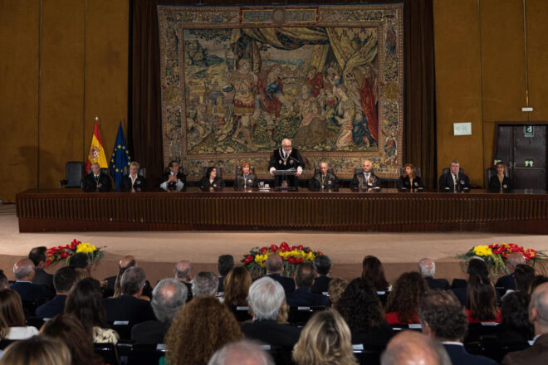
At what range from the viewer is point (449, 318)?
7.06 feet

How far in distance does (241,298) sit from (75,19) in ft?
29.1

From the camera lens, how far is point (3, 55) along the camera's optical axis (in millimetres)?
10625

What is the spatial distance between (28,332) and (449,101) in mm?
9304

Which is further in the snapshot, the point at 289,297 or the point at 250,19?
the point at 250,19

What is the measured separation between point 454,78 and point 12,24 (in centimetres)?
812

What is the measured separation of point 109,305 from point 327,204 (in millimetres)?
4688

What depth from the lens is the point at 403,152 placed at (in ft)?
34.8

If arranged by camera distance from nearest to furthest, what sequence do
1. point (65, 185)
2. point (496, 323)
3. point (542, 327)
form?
point (542, 327), point (496, 323), point (65, 185)

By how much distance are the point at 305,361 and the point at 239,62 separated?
30.3ft

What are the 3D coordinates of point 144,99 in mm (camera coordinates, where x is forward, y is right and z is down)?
(10680, -2385, -1517)

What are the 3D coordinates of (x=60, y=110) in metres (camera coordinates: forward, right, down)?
(10.63, -3.91, -1.31)

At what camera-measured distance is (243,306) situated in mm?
3348

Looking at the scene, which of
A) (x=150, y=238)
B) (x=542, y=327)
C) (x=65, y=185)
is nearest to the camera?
(x=542, y=327)

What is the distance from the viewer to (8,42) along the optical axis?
34.9 ft

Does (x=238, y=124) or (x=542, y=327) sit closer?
(x=542, y=327)

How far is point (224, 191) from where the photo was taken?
7691mm

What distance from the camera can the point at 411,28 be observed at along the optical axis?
10.5 m

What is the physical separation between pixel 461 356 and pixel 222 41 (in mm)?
9319

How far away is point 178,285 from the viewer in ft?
8.99

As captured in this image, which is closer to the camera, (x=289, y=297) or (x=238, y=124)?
(x=289, y=297)

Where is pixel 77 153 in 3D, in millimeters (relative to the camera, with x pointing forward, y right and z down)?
(10625, -3586, -538)

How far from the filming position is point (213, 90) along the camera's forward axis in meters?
10.7
